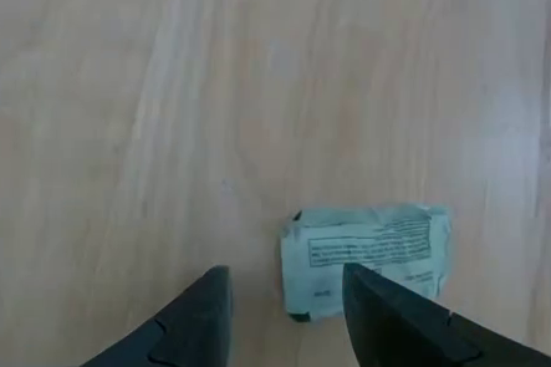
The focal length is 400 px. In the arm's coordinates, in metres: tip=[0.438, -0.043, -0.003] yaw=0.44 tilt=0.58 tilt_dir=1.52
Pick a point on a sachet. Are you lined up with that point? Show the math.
Sachet: at (367, 258)
Where the gripper would land: (283, 277)
Error right in the image ≈ 0.024 m
Error up in the image ≈ 0.005 m
Image right, in the arm's axes = (cos(yaw), sin(yaw)) = (cos(0.44), sin(0.44)) = (0.905, 0.426)
Image up, in the arm's axes = (-sin(yaw), cos(yaw)) = (-0.426, 0.905)
Move = error right * image right + error up * image up = 0.024 * (0.905, 0.426) + 0.005 * (-0.426, 0.905) = (0.020, 0.015) m
Target = tip + move = (0.438, -0.043) + (0.020, 0.015) = (0.458, -0.028) m
Length of the move = sqrt(0.020^2 + 0.015^2) = 0.025 m
Lined up (within 0.02 m)? 0.025 >= 0.02, so no
